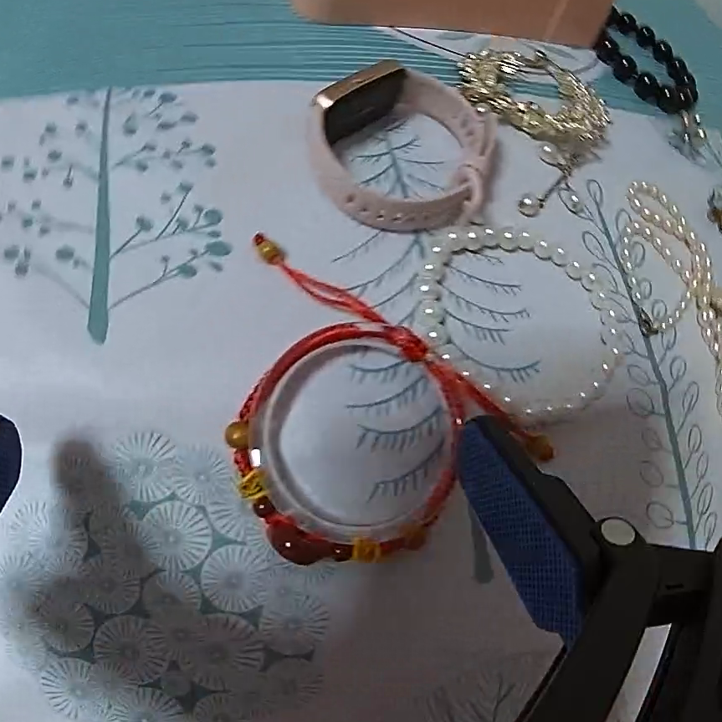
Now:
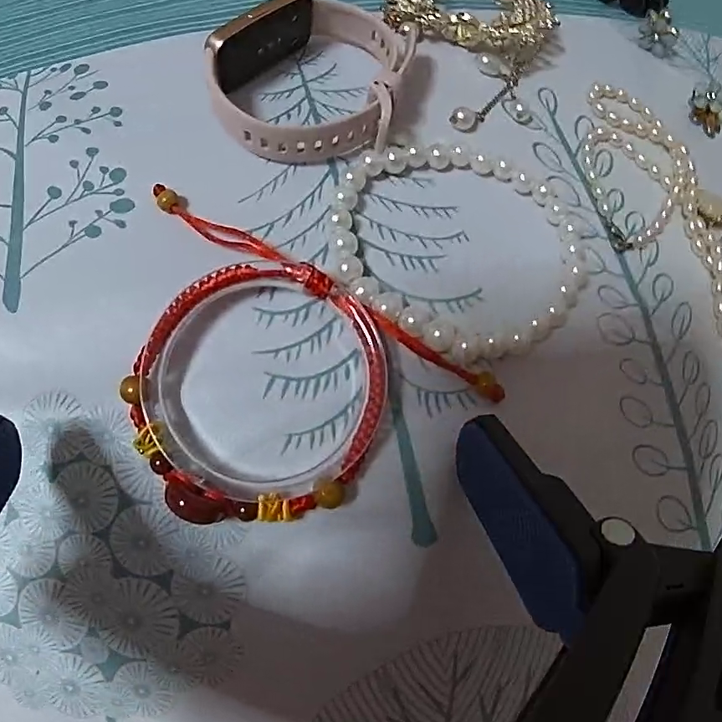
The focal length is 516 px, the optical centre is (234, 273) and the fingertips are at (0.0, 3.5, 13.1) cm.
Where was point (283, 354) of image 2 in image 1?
[374, 409]
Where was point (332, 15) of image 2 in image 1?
[422, 89]
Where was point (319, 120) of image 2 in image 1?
[406, 190]
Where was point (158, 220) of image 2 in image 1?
[257, 269]
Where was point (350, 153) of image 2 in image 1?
[434, 226]
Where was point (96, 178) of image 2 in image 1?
[190, 216]
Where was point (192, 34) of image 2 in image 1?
[279, 82]
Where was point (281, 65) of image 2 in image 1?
[369, 129]
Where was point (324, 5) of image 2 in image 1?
[416, 78]
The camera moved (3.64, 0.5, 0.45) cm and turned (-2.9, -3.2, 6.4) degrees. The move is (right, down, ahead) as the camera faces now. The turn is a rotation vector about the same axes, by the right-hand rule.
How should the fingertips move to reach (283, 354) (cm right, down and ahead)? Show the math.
Match in image 1: (374, 409)
Lens distortion: small
With the camera's turn undone = (374, 409) rotated by (2.9, 3.2, -6.4) degrees = (417, 366)
Disparity in x = 417 - 283 = 134 px
Pixels from centre = 417 - 234 = 183 px
Depth = (focal length * move right - pixels from centre * move ahead) / disparity = (516 * 3.64 - 183 * 0.45) / 134 = (1878.24 - 82.35) / 134 = 1795.89 / 134 = 13.4 cm
Right of the camera = (x - centre x) * depth / focal length = (283 - 234) * 13.4 / 516 = 1.3 cm
Down from the camera = (y - centre y) * depth / focal length = (354 - 273) * 13.4 / 516 = 2.1 cm
Offset = (right, down, depth) - fingertips = (1.3, 2.1, 13.4) - (0.0, 3.5, 13.1) = (1.3, -1.4, 0.3) cm
Is that point where the fingertips would close? maybe
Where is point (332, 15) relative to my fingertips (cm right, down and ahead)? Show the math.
Match in image 1: (422, 89)
Lens distortion: too large to triangulate
Estimated depth ~ 16.4 cm
Right of the camera ~ 3.5 cm
Down from the camera ~ -9.1 cm
Offset = (right, down, depth) - fingertips = (3.5, -9.1, 16.4) - (0.0, 3.5, 13.1) = (3.5, -12.6, 3.3) cm
Is that point where the fingertips would close? no
